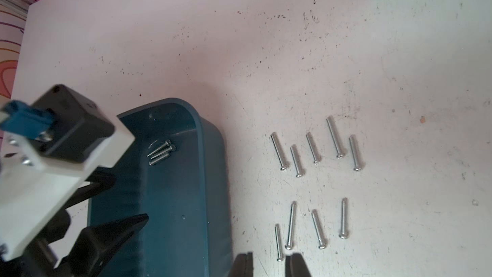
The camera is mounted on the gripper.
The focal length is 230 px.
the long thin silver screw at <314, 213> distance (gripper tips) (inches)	5.9
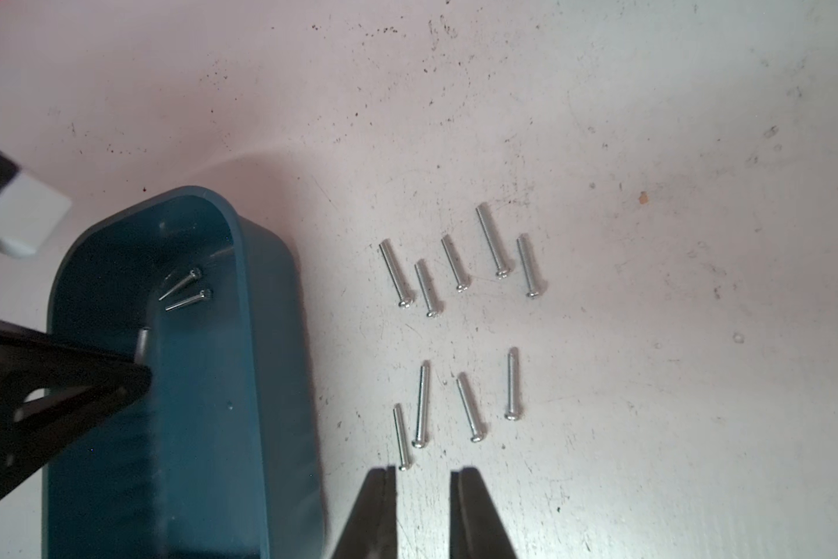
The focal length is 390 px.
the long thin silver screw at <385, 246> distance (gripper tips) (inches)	6.9
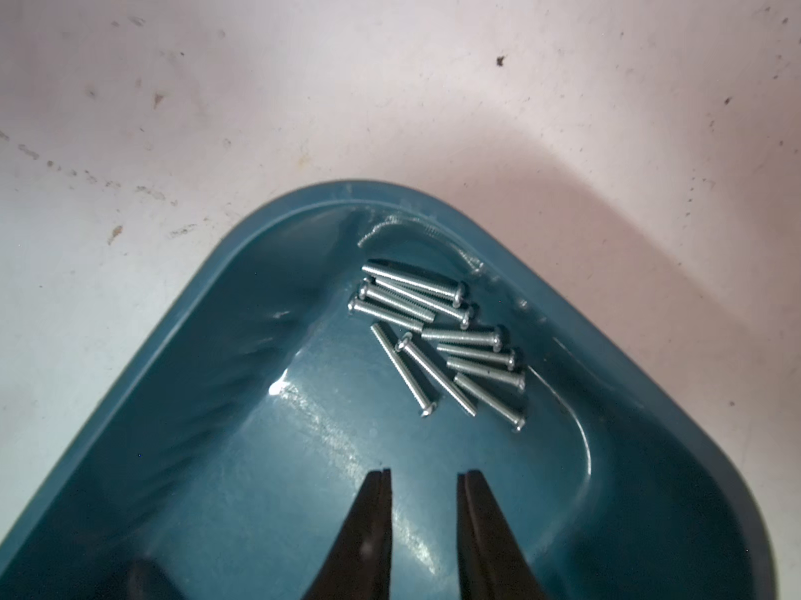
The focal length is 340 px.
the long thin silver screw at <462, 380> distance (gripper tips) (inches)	2.1
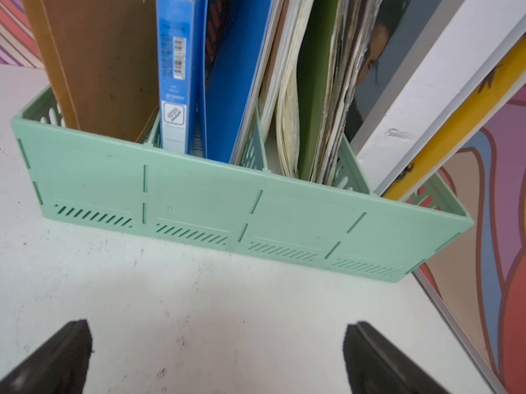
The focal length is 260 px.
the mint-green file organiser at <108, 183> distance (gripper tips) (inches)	5.4
